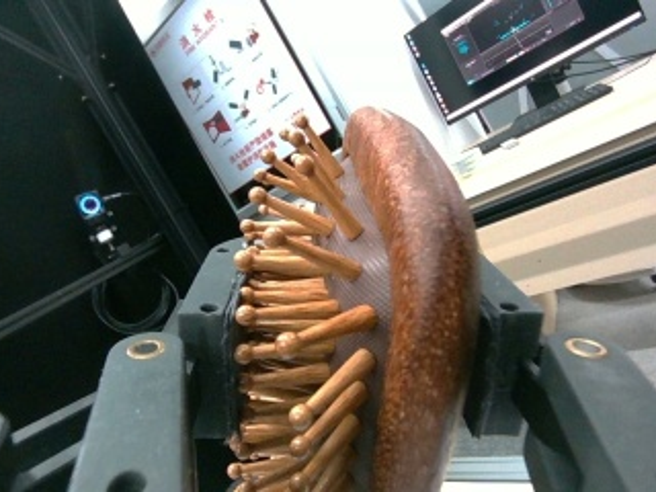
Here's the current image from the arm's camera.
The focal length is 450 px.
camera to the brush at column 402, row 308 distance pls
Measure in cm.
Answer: ~7 cm.
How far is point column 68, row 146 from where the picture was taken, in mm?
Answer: ~1312 mm.
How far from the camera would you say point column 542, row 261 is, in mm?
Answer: ~1294 mm.
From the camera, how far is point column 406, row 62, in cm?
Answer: ~157 cm.
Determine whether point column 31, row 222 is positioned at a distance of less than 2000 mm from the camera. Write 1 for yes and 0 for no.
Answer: 1
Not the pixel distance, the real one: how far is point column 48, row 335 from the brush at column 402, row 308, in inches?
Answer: ~55 in.
